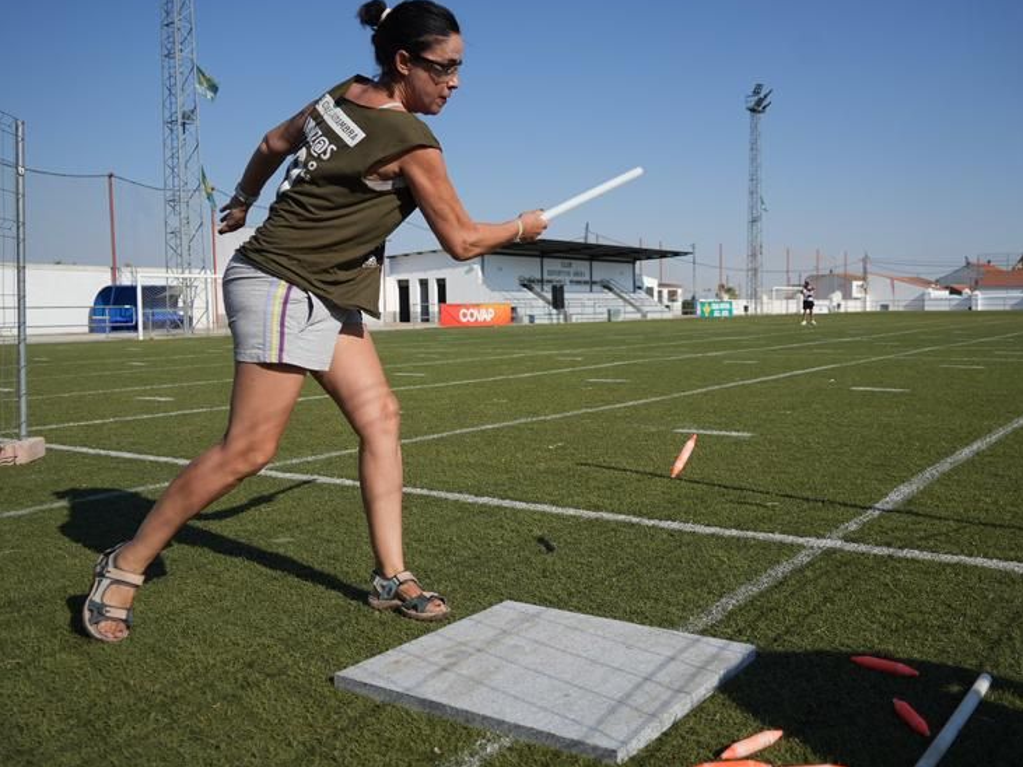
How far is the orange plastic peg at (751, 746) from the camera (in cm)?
233.2
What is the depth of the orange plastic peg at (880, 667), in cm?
279.7
